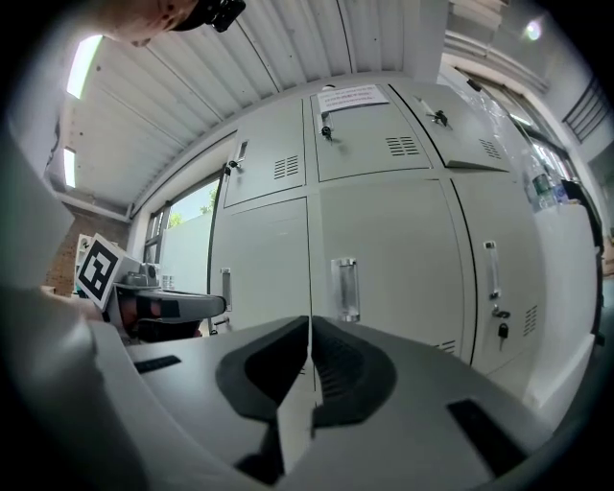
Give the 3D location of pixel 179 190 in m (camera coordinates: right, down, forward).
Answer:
(-2.217, -0.944, 1.914)

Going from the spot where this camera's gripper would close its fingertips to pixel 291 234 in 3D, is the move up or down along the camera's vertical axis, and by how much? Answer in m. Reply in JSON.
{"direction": "up", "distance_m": 0.076}

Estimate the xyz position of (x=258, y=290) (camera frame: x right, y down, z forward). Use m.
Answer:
(-0.111, 0.099, 0.302)

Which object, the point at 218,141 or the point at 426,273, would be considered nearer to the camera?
the point at 426,273

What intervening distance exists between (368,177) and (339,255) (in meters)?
0.176

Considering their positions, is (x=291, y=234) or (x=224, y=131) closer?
(x=291, y=234)

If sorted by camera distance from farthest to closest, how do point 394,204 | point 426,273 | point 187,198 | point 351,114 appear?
point 187,198 > point 351,114 > point 394,204 > point 426,273

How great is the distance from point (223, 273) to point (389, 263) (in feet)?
1.253

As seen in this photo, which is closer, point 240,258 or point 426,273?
point 426,273

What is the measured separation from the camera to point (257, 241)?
32.7 centimetres

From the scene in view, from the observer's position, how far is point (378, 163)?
276mm

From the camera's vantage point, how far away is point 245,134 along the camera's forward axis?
450mm

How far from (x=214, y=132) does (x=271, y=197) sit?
178.2 centimetres

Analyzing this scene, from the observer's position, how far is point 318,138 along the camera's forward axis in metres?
0.337

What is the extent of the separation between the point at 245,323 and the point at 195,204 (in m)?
2.350

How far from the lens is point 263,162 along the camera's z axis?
37.8cm

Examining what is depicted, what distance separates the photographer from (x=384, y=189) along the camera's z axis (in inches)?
10.26

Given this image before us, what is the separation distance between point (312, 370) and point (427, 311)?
24.1 cm

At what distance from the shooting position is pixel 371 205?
0.860ft

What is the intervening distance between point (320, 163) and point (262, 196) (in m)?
0.166

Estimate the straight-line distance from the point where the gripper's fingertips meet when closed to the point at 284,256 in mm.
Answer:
199

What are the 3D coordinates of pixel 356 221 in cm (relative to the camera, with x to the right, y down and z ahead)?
(9.0, -4.6, 26.6)

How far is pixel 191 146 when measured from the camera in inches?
54.93

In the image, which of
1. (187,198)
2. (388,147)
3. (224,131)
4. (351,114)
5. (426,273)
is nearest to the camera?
(426,273)

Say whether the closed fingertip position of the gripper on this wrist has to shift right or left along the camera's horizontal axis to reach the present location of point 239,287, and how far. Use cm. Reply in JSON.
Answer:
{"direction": "left", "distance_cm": 15.9}

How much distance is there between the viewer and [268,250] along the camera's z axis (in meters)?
0.313

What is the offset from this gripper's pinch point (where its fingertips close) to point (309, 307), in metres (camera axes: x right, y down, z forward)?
(0.008, 0.065, 0.156)
